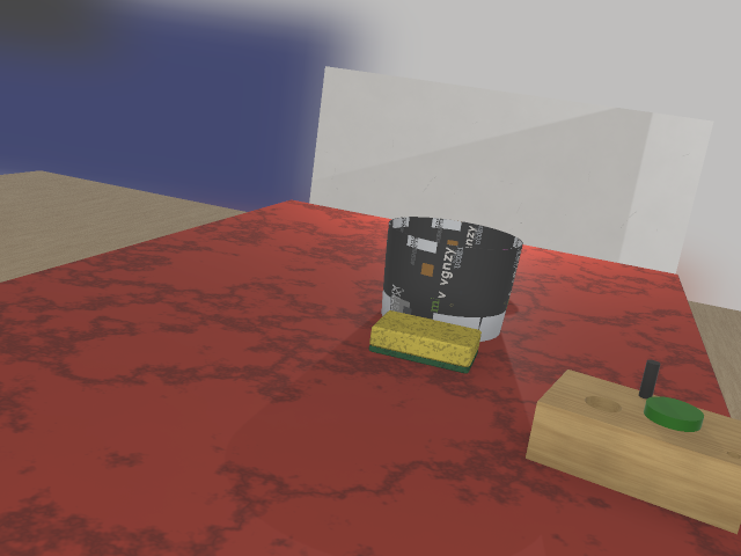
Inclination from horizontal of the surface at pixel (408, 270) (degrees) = 86
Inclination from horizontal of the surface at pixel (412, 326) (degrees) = 0
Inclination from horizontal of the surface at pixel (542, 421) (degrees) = 90
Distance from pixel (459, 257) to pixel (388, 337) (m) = 0.115
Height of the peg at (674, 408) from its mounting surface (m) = 0.009
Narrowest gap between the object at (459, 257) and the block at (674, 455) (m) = 0.177
